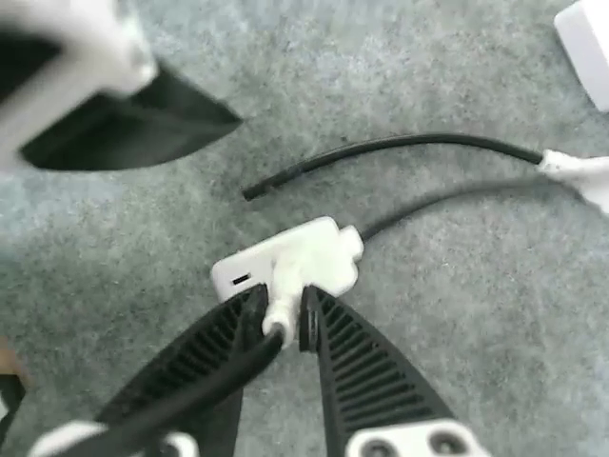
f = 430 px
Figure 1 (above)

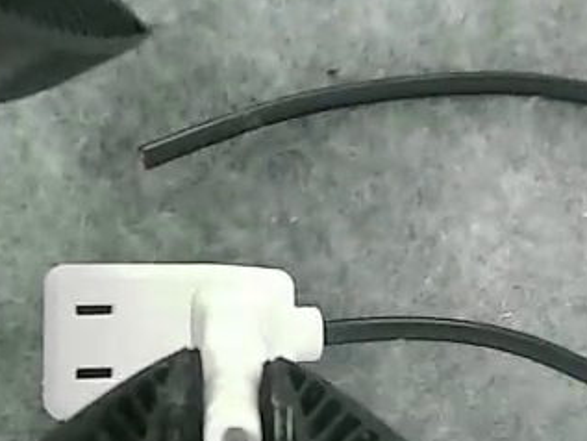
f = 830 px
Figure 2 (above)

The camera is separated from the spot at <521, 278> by 19 cm.
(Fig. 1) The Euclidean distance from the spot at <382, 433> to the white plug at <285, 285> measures 7 cm.
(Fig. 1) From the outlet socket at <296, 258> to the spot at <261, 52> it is 9 cm.
